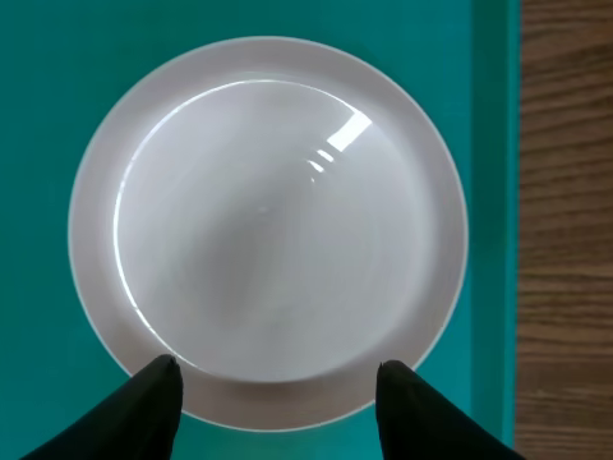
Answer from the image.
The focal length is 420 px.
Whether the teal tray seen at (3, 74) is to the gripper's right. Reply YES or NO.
NO.
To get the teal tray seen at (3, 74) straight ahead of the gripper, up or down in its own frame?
up
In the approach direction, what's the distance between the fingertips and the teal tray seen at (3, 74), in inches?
6.0
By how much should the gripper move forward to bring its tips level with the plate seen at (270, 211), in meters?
0.123
